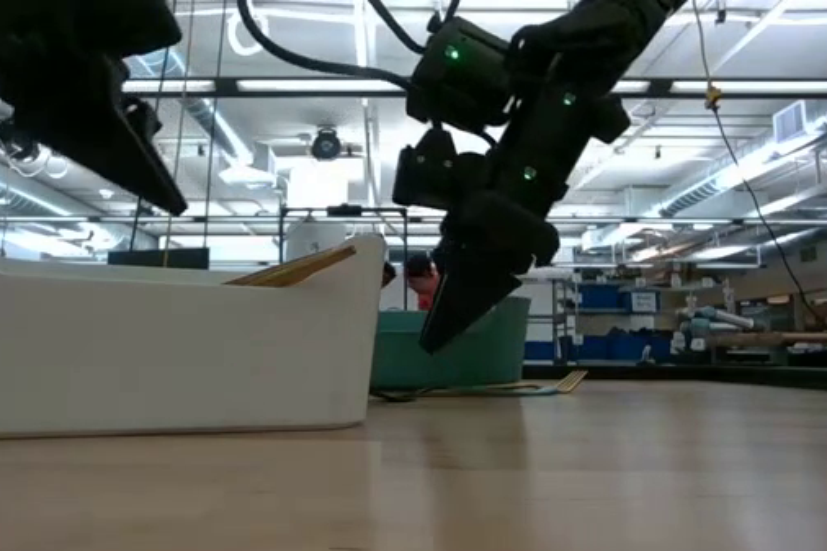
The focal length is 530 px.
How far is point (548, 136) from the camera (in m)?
0.36
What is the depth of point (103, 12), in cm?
29.6
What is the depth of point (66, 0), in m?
0.23
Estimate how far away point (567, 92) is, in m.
0.36
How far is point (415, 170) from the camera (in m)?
0.35
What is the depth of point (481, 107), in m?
0.37
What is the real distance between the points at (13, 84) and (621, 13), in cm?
37.1
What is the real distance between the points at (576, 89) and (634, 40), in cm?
5.2
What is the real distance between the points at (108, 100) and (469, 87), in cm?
22.8
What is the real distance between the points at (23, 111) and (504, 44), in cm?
30.9
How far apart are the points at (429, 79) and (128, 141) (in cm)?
20.4
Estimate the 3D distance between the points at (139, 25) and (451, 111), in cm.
21.0
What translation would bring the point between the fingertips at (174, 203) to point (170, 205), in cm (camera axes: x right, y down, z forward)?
-0.8, -0.2, 1.5
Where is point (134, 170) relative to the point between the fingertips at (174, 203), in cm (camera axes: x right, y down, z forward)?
-1.1, -1.3, -2.8
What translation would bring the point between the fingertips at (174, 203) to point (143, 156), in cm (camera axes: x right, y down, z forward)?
-0.7, -2.2, -2.8
